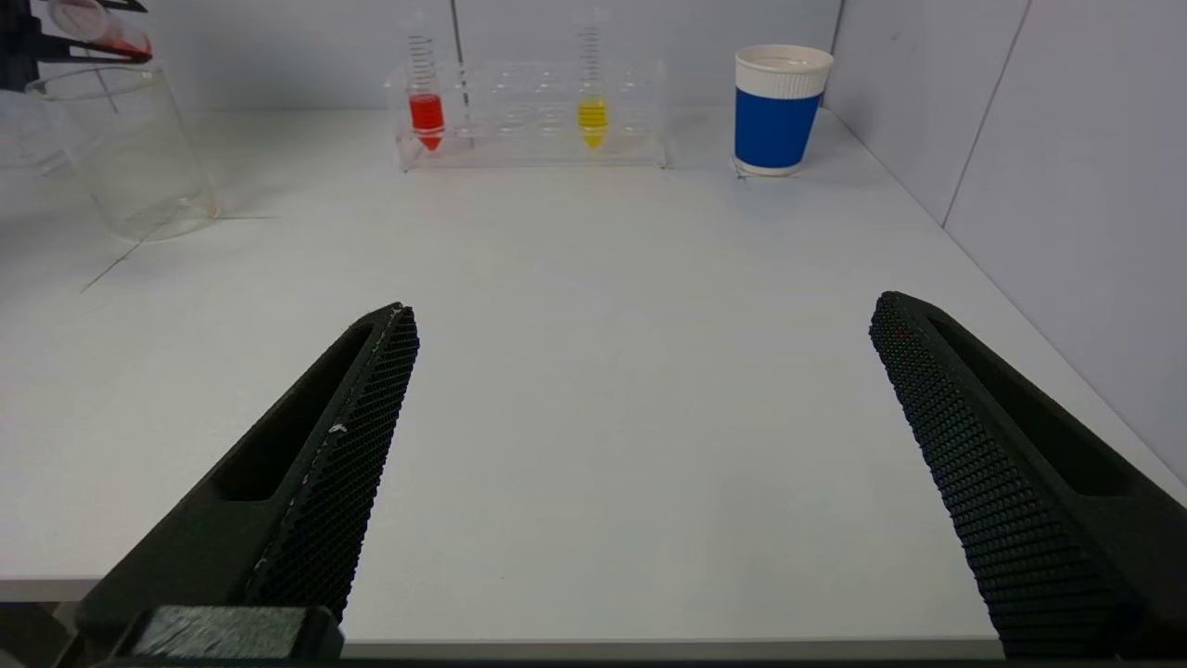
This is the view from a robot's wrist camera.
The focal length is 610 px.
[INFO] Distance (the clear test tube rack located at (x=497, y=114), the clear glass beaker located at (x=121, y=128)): 29.4 cm
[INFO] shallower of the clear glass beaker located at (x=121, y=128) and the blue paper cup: the clear glass beaker
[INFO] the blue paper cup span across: 6.2 cm
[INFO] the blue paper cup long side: 11.1 cm
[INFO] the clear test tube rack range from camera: 57.5 cm
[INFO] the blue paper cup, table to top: 8.9 cm
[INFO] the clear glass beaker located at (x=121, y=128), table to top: 10.3 cm
